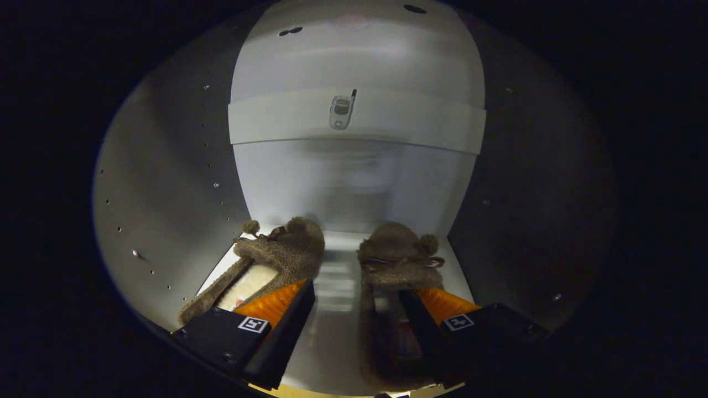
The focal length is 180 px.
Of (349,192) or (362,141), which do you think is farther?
(349,192)

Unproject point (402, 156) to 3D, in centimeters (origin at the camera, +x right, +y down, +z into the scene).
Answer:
(5.1, -6.8, 20.4)

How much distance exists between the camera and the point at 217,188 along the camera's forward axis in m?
0.189

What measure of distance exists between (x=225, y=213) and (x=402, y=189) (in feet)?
0.841

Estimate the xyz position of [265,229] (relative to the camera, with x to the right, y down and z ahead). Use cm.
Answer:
(-16.2, 4.5, 27.9)

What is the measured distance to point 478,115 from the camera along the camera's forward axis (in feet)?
0.516

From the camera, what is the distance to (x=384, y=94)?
0.160 m

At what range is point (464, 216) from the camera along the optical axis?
8.89 inches

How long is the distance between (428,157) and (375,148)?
0.217 ft

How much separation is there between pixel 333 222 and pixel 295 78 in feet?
0.784

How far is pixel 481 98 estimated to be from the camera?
14.3 cm

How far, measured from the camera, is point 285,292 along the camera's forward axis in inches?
4.42

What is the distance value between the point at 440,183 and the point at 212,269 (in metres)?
0.342

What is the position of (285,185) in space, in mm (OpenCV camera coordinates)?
(-104, -34, 240)

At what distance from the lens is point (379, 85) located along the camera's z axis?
0.507 ft

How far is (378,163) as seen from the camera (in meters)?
0.213

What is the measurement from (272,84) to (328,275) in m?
0.282

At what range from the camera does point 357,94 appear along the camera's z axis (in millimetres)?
163

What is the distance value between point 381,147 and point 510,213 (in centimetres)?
16.5
